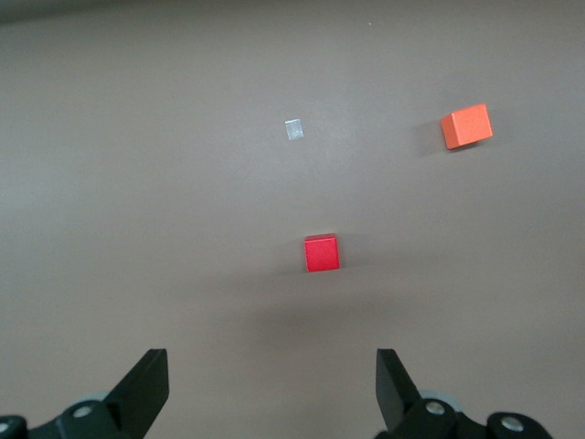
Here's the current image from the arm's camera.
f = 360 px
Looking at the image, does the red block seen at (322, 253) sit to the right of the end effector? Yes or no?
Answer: Yes.
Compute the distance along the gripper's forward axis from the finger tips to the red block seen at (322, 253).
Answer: About 37.0 cm.
